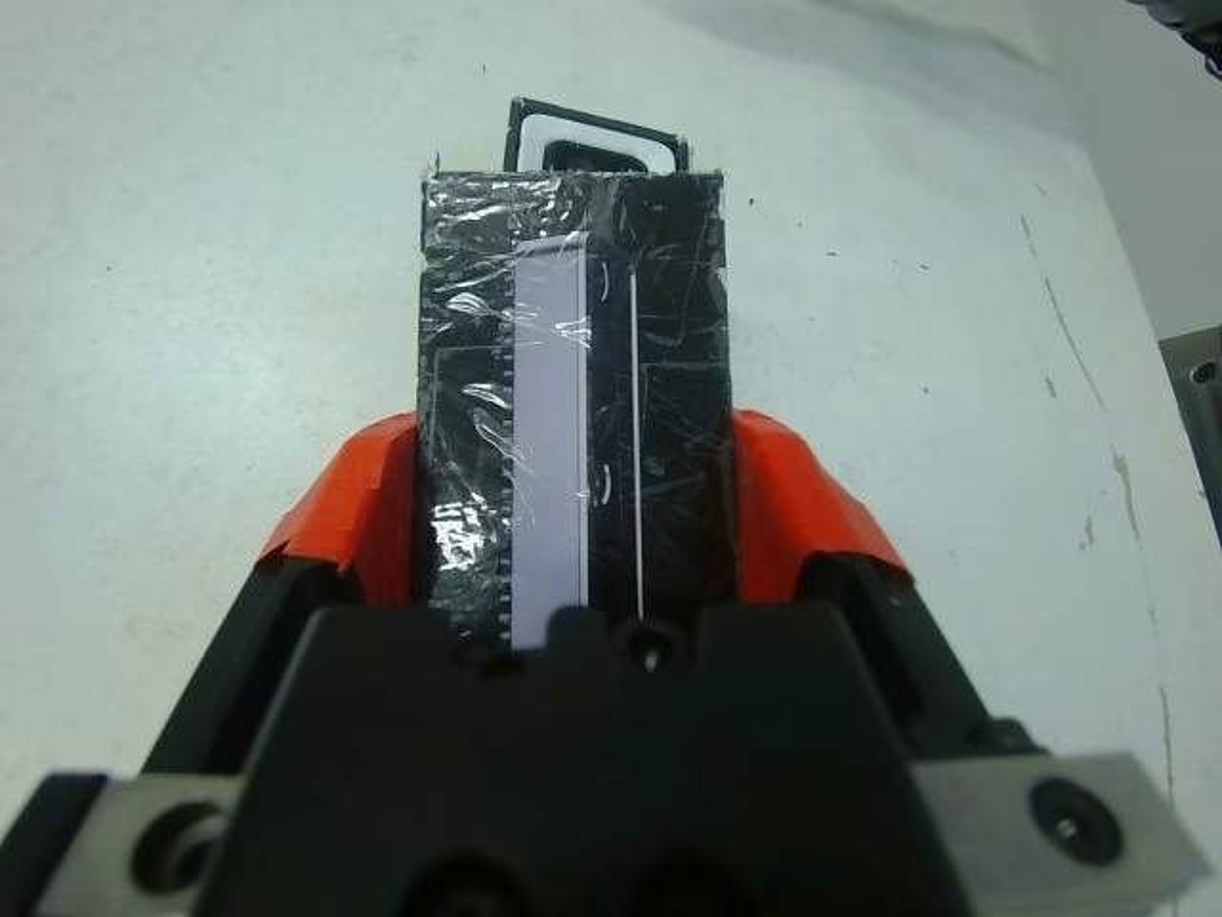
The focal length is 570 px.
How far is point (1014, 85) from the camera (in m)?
0.25
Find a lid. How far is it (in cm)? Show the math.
Location: (575, 383)
Opposite edges: (419, 409), (730, 409)
Size in the image = 730 − 419 = 311 px
True size ≈ 5.9 cm
Distance = focal length × true size ÷ size in the image = 570 × 5.9 ÷ 311 = 10.8 cm
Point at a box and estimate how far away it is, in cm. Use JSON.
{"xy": [590, 140], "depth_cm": 16.8}
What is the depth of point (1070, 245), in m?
0.22
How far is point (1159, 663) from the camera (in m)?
0.15
